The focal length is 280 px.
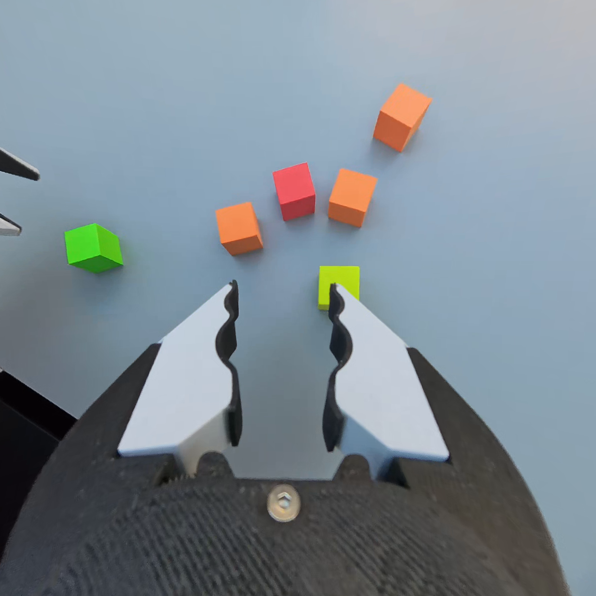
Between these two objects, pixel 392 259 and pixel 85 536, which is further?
pixel 392 259

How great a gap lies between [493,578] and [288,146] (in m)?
0.250

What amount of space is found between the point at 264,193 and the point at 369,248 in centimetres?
9.2

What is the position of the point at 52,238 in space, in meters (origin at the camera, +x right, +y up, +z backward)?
(-0.206, 0.049, -0.225)

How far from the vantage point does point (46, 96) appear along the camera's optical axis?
0.249 m

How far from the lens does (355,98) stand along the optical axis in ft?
0.760

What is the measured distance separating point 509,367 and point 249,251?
19.7cm

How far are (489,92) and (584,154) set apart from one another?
0.080 metres

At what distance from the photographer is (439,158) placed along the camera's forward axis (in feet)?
0.719

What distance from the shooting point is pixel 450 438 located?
0.065 meters

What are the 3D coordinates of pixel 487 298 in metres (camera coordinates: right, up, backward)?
(0.130, -0.001, -0.199)

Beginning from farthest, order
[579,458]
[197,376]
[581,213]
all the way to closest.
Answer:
[581,213] > [579,458] > [197,376]

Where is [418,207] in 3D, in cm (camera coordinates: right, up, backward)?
(8.8, 6.6, -21.3)

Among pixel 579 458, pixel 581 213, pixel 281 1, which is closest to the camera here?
pixel 579 458

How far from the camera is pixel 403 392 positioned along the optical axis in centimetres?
7.6

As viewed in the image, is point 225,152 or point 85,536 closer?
point 85,536

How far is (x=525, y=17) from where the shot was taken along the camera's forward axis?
0.234 metres

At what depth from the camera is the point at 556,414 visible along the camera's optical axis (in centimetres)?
18.4

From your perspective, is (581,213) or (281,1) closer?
(581,213)

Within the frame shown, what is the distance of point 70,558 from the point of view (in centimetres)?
4.1

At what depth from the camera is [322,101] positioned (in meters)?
0.233

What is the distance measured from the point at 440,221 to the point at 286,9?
22.6 cm

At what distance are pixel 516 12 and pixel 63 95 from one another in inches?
15.02
